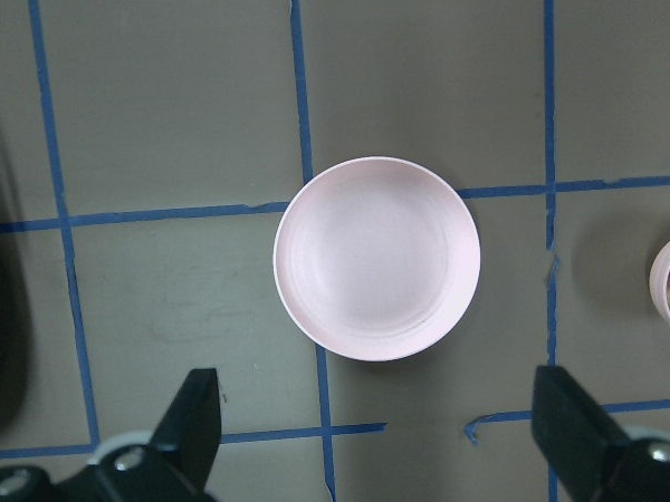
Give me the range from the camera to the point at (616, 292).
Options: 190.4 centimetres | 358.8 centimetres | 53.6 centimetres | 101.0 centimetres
53.6 centimetres
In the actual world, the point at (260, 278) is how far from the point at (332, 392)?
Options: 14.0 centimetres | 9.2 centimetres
14.0 centimetres
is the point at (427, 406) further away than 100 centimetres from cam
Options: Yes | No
No
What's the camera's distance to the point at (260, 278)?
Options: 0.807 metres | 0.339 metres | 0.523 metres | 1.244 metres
0.523 metres
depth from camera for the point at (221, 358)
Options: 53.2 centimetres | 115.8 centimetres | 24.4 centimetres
53.2 centimetres
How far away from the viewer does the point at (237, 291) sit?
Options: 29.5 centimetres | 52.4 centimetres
52.4 centimetres
